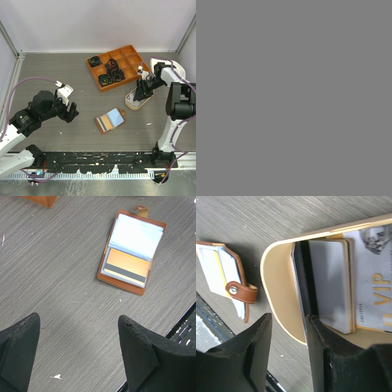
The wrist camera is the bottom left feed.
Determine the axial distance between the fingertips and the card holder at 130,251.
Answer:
21.9 cm.
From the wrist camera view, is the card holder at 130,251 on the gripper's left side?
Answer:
No.
